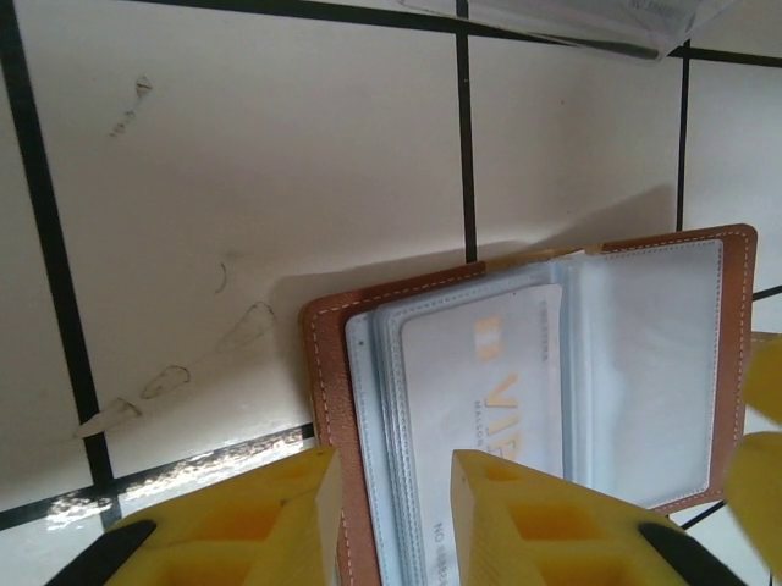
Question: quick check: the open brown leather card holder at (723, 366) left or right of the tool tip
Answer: Right

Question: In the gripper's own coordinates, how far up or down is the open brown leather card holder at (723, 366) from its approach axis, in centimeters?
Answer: Down by 2.8 centimetres

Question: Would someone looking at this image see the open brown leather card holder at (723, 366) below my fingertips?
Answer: No

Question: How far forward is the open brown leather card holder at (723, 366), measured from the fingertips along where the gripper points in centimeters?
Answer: 7.6 centimetres

